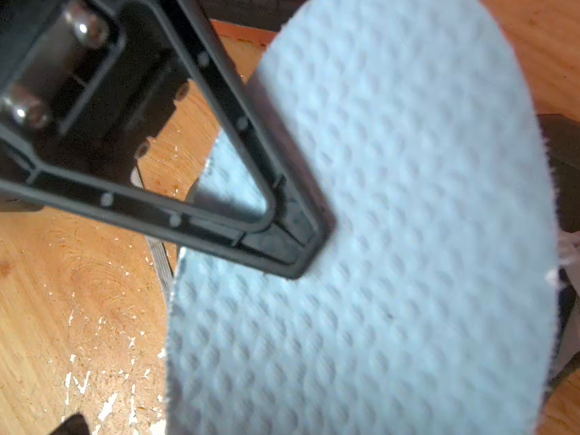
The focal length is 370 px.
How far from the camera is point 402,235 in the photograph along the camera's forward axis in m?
0.082

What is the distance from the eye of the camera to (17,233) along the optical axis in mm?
347

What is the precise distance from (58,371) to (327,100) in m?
0.327

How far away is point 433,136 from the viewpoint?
0.082 m

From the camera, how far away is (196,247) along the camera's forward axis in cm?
8.8

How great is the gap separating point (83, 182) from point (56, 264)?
29.7 centimetres

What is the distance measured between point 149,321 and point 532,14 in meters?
0.432

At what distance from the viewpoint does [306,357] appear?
86 millimetres

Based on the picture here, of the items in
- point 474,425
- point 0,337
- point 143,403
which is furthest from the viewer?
point 0,337

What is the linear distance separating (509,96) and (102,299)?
0.329m

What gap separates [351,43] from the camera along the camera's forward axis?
0.289 feet

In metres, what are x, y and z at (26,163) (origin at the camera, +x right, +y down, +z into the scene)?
(-0.066, -0.012, 0.089)

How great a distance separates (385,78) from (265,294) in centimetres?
5.4

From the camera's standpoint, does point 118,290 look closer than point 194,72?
No

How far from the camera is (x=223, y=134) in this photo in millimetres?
94

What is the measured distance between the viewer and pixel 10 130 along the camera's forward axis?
83 millimetres

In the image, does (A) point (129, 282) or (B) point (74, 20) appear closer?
(B) point (74, 20)

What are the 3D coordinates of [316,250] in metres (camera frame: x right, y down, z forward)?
(0.006, 0.007, 0.086)

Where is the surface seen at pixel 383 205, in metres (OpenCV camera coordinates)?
(0.021, -0.003, 0.084)

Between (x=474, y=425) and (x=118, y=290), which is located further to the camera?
(x=118, y=290)

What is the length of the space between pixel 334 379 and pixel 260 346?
0.019 metres

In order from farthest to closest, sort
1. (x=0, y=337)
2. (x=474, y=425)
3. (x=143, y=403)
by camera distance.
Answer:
(x=0, y=337)
(x=143, y=403)
(x=474, y=425)

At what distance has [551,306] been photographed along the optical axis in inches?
2.89
